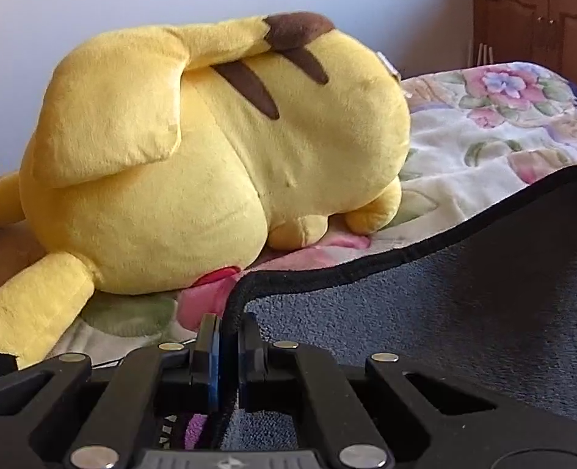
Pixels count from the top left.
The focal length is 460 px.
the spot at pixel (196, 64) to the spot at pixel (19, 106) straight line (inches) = 43.4
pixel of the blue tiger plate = can't see any blue tiger plate
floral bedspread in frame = yes
